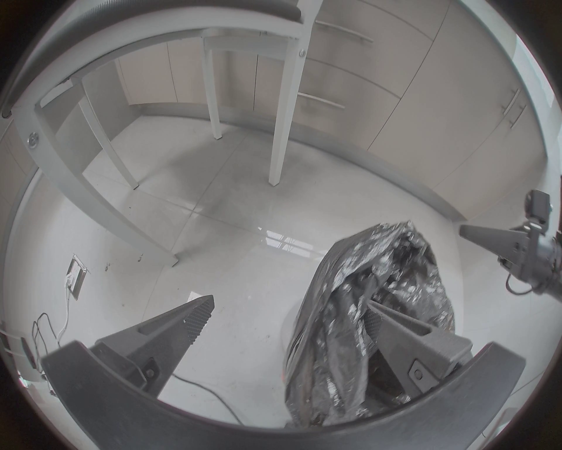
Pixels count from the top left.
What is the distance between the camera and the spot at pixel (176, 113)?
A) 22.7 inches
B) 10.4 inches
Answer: A) 22.7 inches
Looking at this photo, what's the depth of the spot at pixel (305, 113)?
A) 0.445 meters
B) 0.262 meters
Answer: A) 0.445 meters
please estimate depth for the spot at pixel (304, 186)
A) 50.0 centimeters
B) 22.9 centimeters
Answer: A) 50.0 centimeters
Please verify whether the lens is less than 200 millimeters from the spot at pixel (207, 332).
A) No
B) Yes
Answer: A) No
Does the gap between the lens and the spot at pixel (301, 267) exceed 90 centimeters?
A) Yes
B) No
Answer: B) No
